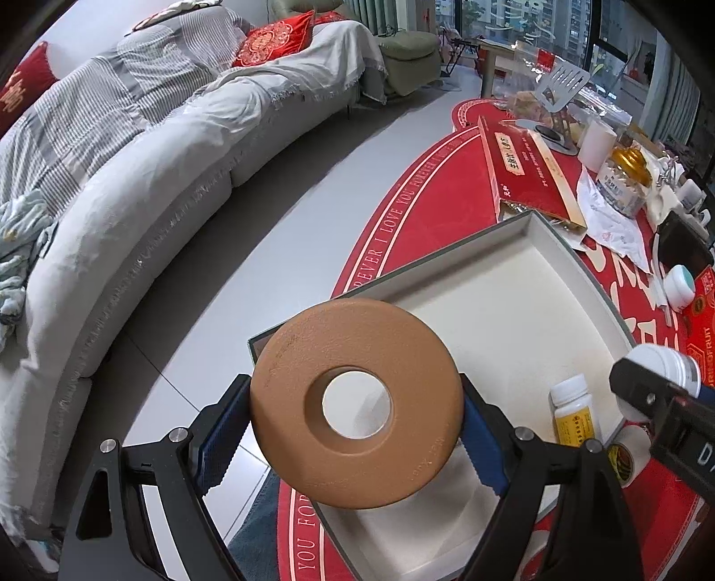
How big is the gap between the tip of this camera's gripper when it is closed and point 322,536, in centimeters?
12.9

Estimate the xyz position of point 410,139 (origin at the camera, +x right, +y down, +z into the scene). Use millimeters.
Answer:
(294, -819, 1155)

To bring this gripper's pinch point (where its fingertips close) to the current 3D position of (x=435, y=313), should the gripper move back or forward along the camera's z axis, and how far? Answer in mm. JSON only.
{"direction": "forward", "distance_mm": 83}

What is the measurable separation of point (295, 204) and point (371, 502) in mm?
991

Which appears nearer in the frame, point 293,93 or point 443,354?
point 443,354

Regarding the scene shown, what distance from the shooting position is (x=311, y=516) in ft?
0.492

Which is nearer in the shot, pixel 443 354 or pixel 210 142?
pixel 443 354

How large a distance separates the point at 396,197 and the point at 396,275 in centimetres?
13.4

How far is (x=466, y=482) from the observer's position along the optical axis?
14.8 cm

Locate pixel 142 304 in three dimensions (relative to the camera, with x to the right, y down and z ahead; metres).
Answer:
(-0.753, -0.003, 0.785)

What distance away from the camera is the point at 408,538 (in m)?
0.134

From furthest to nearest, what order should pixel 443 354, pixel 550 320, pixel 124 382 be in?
1. pixel 124 382
2. pixel 550 320
3. pixel 443 354

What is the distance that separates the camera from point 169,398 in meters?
0.629

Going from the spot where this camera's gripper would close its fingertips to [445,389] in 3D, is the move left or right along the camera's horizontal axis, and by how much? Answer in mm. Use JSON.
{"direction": "right", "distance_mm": 33}

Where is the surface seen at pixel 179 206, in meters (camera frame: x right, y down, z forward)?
(-0.455, -0.264, 0.594)

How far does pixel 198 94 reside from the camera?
0.639 meters

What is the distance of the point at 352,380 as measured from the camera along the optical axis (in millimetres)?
194

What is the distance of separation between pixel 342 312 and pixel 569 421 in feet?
0.582

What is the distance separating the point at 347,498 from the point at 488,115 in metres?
0.897

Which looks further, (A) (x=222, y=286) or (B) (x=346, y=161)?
(B) (x=346, y=161)

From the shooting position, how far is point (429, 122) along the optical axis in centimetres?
125.8

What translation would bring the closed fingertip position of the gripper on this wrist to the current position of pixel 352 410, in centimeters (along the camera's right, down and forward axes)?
(0.2, 3.9, 5.3)

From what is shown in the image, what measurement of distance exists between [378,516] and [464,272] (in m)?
0.209

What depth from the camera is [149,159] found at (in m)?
0.486

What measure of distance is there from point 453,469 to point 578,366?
5.64 inches

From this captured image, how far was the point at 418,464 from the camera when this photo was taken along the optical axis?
0.084 m

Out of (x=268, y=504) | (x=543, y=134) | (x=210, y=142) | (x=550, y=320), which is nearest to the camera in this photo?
(x=550, y=320)
